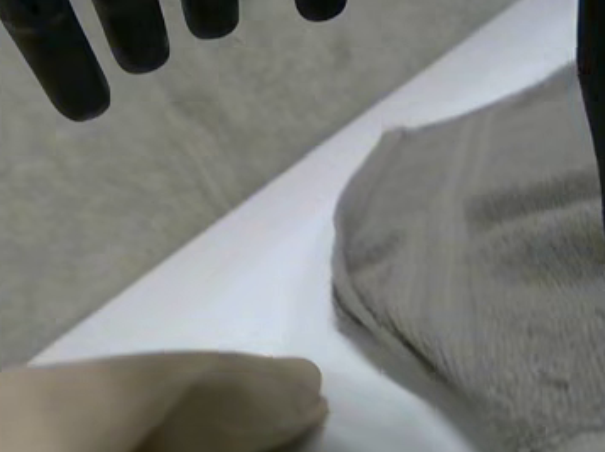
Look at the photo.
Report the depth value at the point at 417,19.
It's 79.0 cm away.
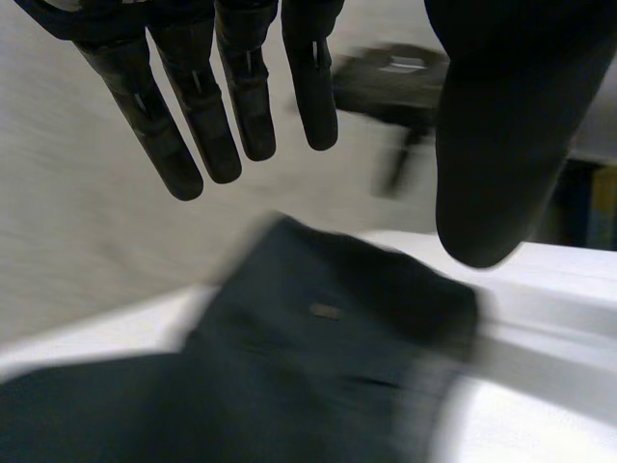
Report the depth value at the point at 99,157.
It's 59.6 cm away.
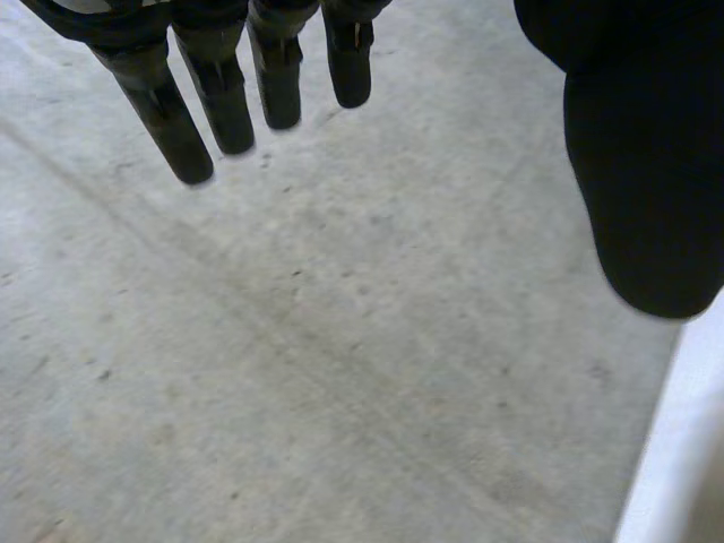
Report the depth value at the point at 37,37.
It's 63.7 cm away.
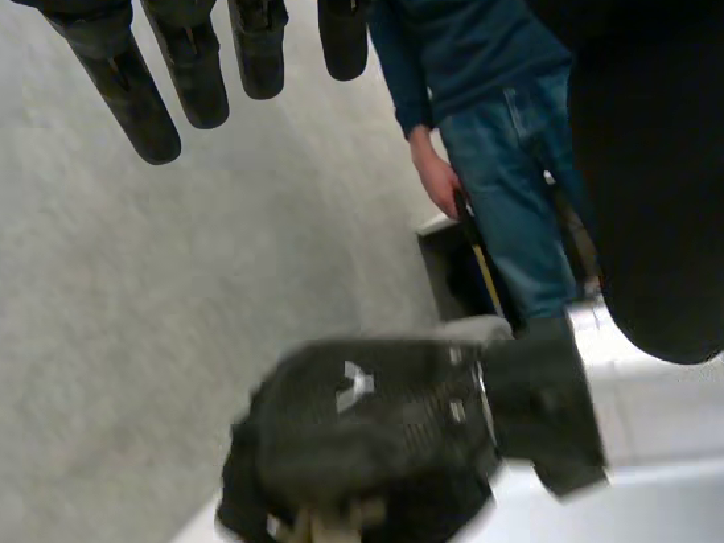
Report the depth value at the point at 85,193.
It's 75.4 cm away.
